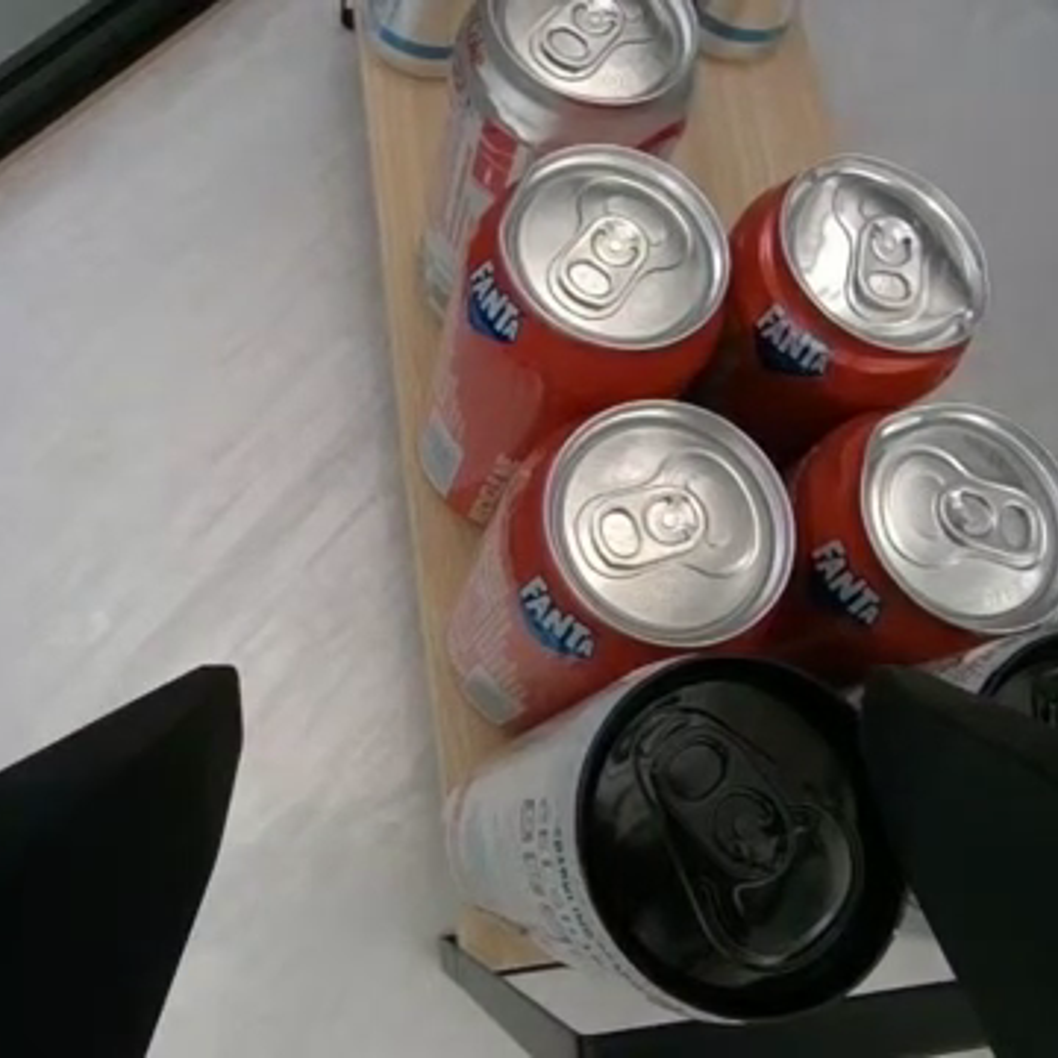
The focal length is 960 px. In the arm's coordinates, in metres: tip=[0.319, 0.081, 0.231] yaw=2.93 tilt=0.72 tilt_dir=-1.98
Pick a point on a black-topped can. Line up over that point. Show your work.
Black-topped can: pixel (665, 836)
Spot straight below the gripper: (372, 828)
Offset right in the picture ≈ 0.028 m
Offset up in the picture ≈ -0.012 m
Picture right, in the arm's axes = (cos(yaw), sin(yaw)) = (cos(2.93), sin(2.93)) = (-0.978, 0.210)
Picture up, in the arm's axes = (-sin(yaw), cos(yaw)) = (-0.210, -0.978)
Move = offset right × picture right + offset up × picture up = 0.028 × (-0.978, 0.210) + (-0.012) × (-0.210, -0.978) = (-0.025, 0.018) m
New position = tip + move = (0.319, 0.081) + (-0.025, 0.018) = (0.294, 0.099) m
Distance to move = √((-0.025)² + 0.018²) = 0.031 m
Lined up before the move (within 0.02 m)? 0.031 ≥ 0.02, so no
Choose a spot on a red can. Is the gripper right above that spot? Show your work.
Red can: pixel (586, 312)
Spot straight below the gripper: (372, 828)
Offset right in the picture ≈ 0.030 m
Offset up in the picture ≈ 0.099 m
Picture right, in the arm's axes = (cos(yaw), sin(yaw)) = (cos(2.93), sin(2.93)) = (-0.978, 0.210)
Picture up, in the arm's axes = (-sin(yaw), cos(yaw)) = (-0.210, -0.978)
Move = offset right × picture right + offset up × picture up = 0.030 × (-0.978, 0.210) + 0.099 × (-0.210, -0.978) = (-0.050, -0.091) m
New position = tip + move = (0.319, 0.081) + (-0.050, -0.091) = (0.269, -0.010) m
Distance to move = √((-0.050)² + (-0.091)²) = 0.104 m
Lined up (within 0.02 m)? 0.104 ≥ 0.02, so no
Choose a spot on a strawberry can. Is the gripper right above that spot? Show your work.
Strawberry can: pixel (633, 562)
Spot straight below the gripper: (372, 828)
Offset right in the picture ≈ 0.037 m
Offset up in the picture ≈ 0.043 m
Picture right, in the arm's axes = (cos(yaw), sin(yaw)) = (cos(2.93), sin(2.93)) = (-0.978, 0.210)
Picture up, in the arm's axes = (-sin(yaw), cos(yaw)) = (-0.210, -0.978)
Move = offset right × picture right + offset up × picture up = 0.037 × (-0.978, 0.210) + 0.043 × (-0.210, -0.978) = (-0.045, -0.034) m
New position = tip + move = (0.319, 0.081) + (-0.045, -0.034) = (0.274, 0.047) m
Distance to move = √((-0.045)² + (-0.034)²) = 0.056 m
Lined up (within 0.02 m)? 0.056 ≥ 0.02, so no
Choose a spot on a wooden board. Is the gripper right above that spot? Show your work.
Wooden board: pixel (756, 136)
Spot straight below the gripper: (372, 828)
Offset right in the picture ≈ 0.145 m
Offset up in the picture ≈ 0.272 m
Picture right, in the arm's axes = (cos(yaw), sin(yaw)) = (cos(2.93), sin(2.93)) = (-0.978, 0.210)
Picture up, in the arm's axes = (-sin(yaw), cos(yaw)) = (-0.210, -0.978)
Move = offset right × picture right + offset up × picture up = 0.145 × (-0.978, 0.210) + 0.272 × (-0.210, -0.978) = (-0.199, -0.236) m
New position = tip + move = (0.319, 0.081) + (-0.199, -0.236) = (0.120, -0.155) m
Distance to move = √((-0.199)² + (-0.236)²) = 0.309 m
Lined up (within 0.02 m)? 0.309 ≥ 0.02, so no
